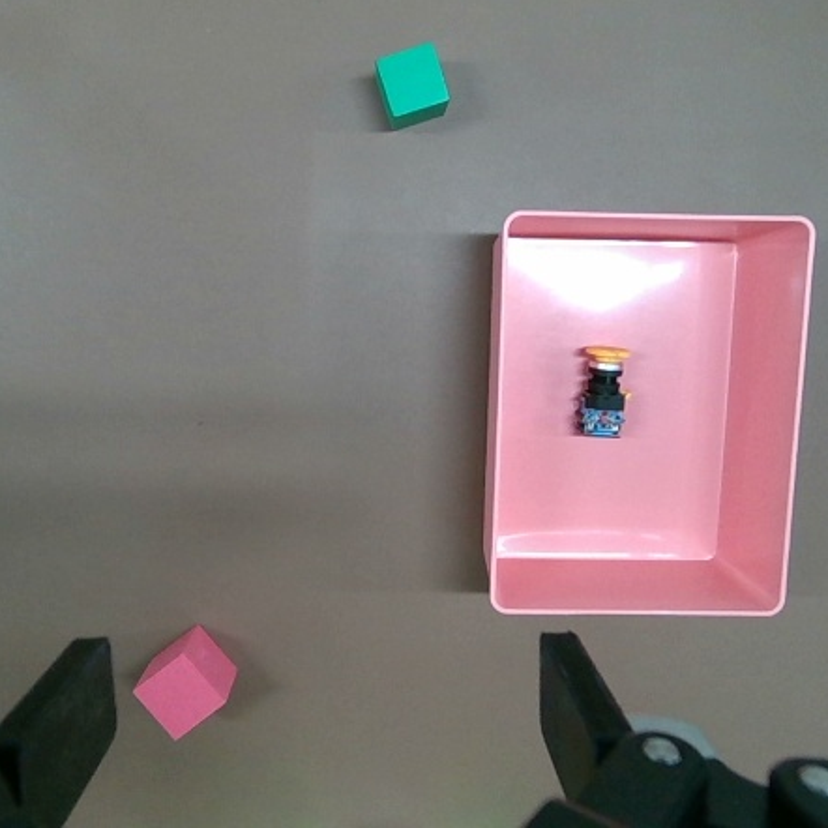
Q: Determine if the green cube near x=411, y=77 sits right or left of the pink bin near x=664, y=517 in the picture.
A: left
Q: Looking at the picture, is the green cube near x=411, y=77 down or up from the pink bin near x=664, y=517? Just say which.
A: up
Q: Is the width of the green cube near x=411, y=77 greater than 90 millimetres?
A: Nope
